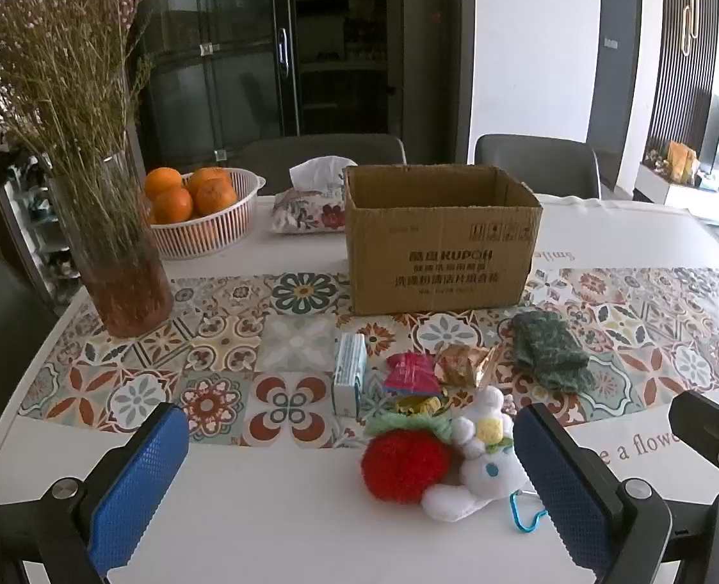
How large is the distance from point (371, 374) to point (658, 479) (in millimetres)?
355

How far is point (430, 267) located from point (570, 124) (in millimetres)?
1544

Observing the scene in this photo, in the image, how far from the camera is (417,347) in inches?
18.46

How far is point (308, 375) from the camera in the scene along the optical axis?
0.44 metres

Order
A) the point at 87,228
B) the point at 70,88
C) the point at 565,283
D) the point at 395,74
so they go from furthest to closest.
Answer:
the point at 395,74, the point at 565,283, the point at 87,228, the point at 70,88

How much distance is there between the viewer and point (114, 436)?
1.171ft

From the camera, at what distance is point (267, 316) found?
0.52 meters

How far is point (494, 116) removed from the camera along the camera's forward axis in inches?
58.62

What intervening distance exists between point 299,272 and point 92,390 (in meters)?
0.35

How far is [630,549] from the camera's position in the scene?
0.156ft

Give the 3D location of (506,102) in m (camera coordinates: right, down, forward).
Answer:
(0.624, -0.803, 1.448)

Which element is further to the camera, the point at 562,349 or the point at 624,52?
the point at 624,52

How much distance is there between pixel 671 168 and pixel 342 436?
9.701ft

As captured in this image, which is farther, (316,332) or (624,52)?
(624,52)

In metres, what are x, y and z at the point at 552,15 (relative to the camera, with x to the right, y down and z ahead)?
(0.807, -1.146, 1.191)

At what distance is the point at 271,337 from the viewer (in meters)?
0.49

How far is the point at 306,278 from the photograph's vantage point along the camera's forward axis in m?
0.58

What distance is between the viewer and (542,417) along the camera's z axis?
0.315 ft

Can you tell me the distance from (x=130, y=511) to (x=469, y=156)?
1.74 m

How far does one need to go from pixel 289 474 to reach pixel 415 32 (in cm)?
177.0

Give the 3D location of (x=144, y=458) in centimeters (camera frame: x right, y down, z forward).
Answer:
(-5.3, 4.1, 8.0)

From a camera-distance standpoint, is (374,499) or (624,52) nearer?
(374,499)

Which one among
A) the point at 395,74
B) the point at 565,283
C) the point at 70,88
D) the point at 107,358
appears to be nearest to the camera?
the point at 70,88
